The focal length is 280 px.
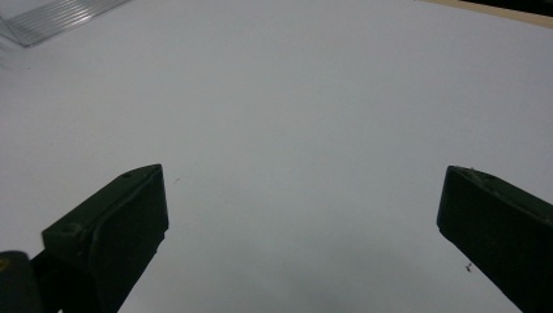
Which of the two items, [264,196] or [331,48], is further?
[331,48]

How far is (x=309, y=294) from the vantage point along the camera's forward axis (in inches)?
6.06

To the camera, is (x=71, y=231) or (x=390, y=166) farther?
(x=390, y=166)

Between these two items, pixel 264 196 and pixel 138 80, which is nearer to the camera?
pixel 264 196

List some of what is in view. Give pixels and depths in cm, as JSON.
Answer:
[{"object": "tray", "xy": [59, 16], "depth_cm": 37.7}]

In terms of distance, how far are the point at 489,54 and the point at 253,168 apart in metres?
0.280

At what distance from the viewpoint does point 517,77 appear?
0.268 meters

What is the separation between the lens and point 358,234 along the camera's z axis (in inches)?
6.89

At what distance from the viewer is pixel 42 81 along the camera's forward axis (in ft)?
0.942

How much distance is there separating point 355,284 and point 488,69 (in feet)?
0.846

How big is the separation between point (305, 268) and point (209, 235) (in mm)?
62

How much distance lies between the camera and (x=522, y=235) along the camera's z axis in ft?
0.217

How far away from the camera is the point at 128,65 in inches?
11.83

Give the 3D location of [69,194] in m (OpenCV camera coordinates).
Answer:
(-0.146, 0.027, 0.199)

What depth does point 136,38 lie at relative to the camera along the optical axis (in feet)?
1.102

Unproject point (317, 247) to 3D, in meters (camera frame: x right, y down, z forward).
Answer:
(0.025, 0.054, 0.171)

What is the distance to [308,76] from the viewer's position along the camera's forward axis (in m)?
0.278

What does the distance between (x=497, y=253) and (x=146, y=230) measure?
9.3cm
